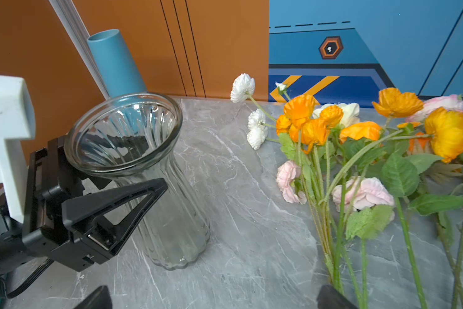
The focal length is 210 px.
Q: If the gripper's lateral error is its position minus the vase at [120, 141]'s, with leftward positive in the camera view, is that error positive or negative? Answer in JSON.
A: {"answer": "negative"}
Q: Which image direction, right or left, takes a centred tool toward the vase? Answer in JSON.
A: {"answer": "left"}
